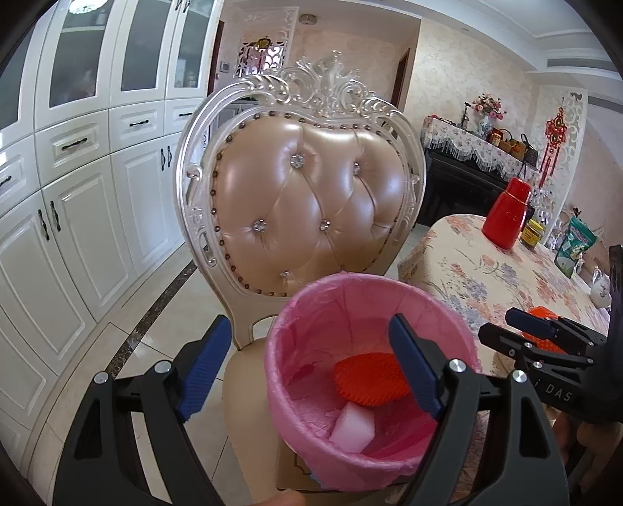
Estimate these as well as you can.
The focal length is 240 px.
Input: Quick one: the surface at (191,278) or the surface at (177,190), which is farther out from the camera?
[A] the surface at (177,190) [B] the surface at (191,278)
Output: B
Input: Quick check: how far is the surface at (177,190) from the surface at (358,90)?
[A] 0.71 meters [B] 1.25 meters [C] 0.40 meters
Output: C
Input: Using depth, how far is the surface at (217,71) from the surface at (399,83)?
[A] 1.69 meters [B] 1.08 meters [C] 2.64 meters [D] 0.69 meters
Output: C
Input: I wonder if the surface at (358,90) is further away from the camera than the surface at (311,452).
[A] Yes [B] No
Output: A
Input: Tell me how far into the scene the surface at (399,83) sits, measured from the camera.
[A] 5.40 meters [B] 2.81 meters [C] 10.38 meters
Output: B
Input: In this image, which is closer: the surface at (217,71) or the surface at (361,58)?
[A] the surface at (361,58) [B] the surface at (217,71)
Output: B
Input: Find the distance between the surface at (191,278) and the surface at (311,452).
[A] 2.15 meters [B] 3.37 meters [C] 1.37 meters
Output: C
